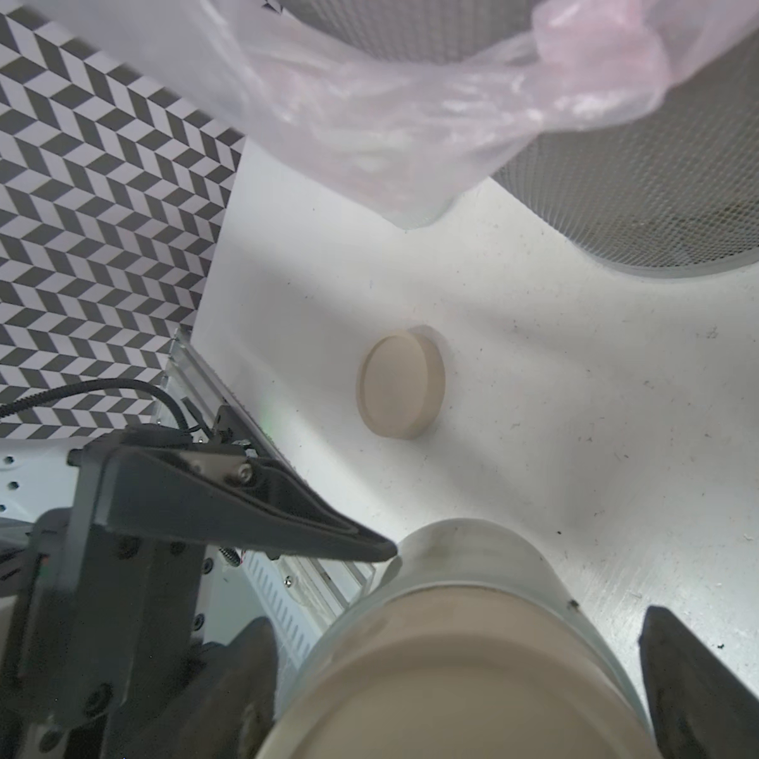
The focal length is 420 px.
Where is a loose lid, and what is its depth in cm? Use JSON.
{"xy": [403, 384], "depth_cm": 32.6}
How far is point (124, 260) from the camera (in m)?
0.56
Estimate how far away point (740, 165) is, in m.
0.13
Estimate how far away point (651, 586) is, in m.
0.22
